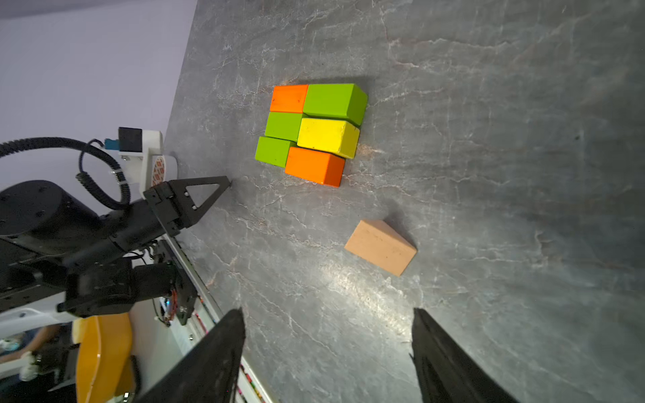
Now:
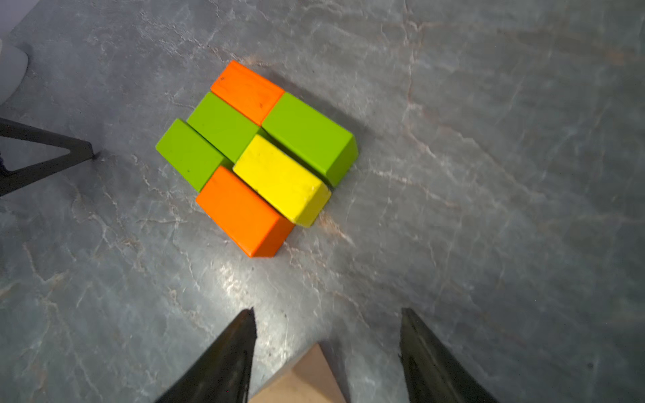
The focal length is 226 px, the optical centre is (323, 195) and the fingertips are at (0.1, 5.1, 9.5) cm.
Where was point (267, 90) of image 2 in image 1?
[299, 90]
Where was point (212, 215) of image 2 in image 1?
[295, 175]
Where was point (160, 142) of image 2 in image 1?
[256, 154]
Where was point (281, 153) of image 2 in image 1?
[318, 119]
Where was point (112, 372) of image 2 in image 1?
[278, 292]
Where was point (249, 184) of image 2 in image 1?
[308, 147]
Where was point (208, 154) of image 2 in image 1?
[282, 144]
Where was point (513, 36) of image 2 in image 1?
out of view
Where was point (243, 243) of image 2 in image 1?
[316, 179]
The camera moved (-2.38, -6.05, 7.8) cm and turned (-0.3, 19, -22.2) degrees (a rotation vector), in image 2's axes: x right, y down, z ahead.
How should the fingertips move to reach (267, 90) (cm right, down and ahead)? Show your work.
Same point in image 1: (299, 90)
Lens distortion: small, but non-square pixels can throw off triangulation
Estimated depth ~ 16.2 cm
Right of the camera ~ -4.1 cm
Down from the camera ~ -7.0 cm
Offset = (right, down, depth) - fingertips = (-4.1, -7.0, 16.2) - (0.1, 5.1, 9.5) = (-4.2, -12.1, 6.7) cm
Between the fingers? no
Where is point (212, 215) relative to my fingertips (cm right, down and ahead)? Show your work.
Same point in image 1: (295, 175)
Lens distortion: small
Corrected for the turn = (295, 175) rotated by (0.3, -19, 22.2) degrees = (226, 146)
Shift in y = 146 - 215 = -69 px
Pixels from centre = 146 - 195 = -49 px
Depth = (focal length * move down - pixels from centre * move ahead) / shift = (226 * (-6.05) - (-49) * 7.8) / (-69) = (-1367.3 - (-382.2)) / (-69) = -985.1 / (-69) = 14.3 cm
Right of the camera = (x - centre x) * depth / focal length = (212 - 323) * 14.3 / 226 = -7.0 cm
Down from the camera = (y - centre y) * depth / focal length = (215 - 195) * 14.3 / 226 = 1.3 cm
Offset = (right, down, depth) - fingertips = (-7.0, 1.3, 14.3) - (0.1, 5.1, 9.5) = (-7.1, -3.8, 4.8) cm
Between the fingers? no
